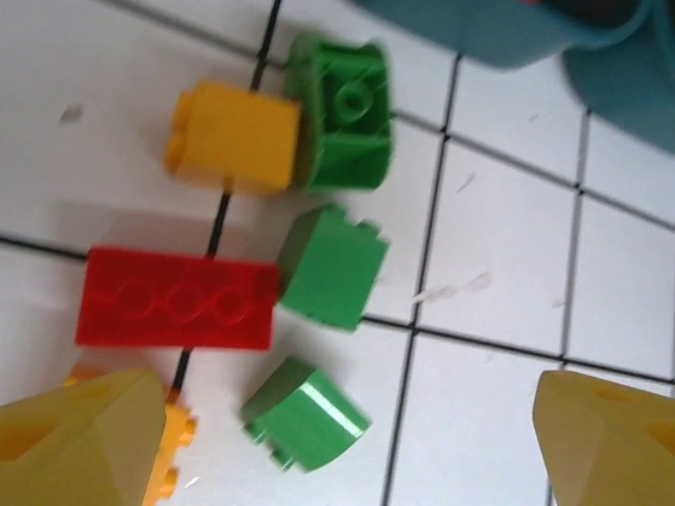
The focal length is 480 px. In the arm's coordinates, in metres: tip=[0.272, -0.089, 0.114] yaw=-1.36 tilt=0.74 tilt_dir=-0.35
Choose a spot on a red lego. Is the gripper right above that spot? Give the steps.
Red lego: pixel (146, 300)
Spot straight below the gripper: (240, 346)
Offset right in the picture ~ -0.032 m
Offset up in the picture ~ 0.016 m
Picture right, in the arm's axes = (cos(yaw), sin(yaw)) = (cos(-1.36), sin(-1.36)) = (0.209, -0.978)
Picture up, in the arm's axes = (-sin(yaw), cos(yaw)) = (0.978, 0.209)
Move = offset right * picture right + offset up * picture up = -0.032 * (0.209, -0.978) + 0.016 * (0.978, 0.209) = (0.009, 0.035) m
Goal = tip + move = (0.272, -0.089) + (0.009, 0.035) = (0.281, -0.054) m
Length of the move = sqrt(0.009**2 + 0.035**2) = 0.036 m
Lined up (within 0.02 m)? 0.036 >= 0.02, so no
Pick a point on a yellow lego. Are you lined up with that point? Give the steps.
Yellow lego: pixel (236, 137)
Spot straight below the gripper: (240, 346)
Offset right in the picture ~ -0.007 m
Offset up in the picture ~ 0.073 m
Picture right, in the arm's axes = (cos(yaw), sin(yaw)) = (cos(-1.36), sin(-1.36)) = (0.209, -0.978)
Picture up, in the arm's axes = (-sin(yaw), cos(yaw)) = (0.978, 0.209)
Move = offset right * picture right + offset up * picture up = -0.007 * (0.209, -0.978) + 0.073 * (0.978, 0.209) = (0.070, 0.022) m
Goal = tip + move = (0.272, -0.089) + (0.070, 0.022) = (0.342, -0.067) m
Length of the move = sqrt(0.070**2 + 0.022**2) = 0.073 m
Lined up (within 0.02 m)? 0.073 >= 0.02, so no
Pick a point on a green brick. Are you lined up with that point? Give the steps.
Green brick: pixel (297, 412)
Spot straight below the gripper: (240, 346)
Offset right in the picture ~ 0.021 m
Offset up in the picture ~ -0.024 m
Picture right, in the arm's axes = (cos(yaw), sin(yaw)) = (cos(-1.36), sin(-1.36)) = (0.209, -0.978)
Picture up, in the arm's axes = (-sin(yaw), cos(yaw)) = (0.978, 0.209)
Move = offset right * picture right + offset up * picture up = 0.021 * (0.209, -0.978) + (-0.024) * (0.978, 0.209) = (-0.019, -0.026) m
Goal = tip + move = (0.272, -0.089) + (-0.019, -0.026) = (0.253, -0.115) m
Length of the move = sqrt((-0.019)**2 + (-0.026)**2) = 0.032 m
Lined up (within 0.02 m)? 0.032 >= 0.02, so no
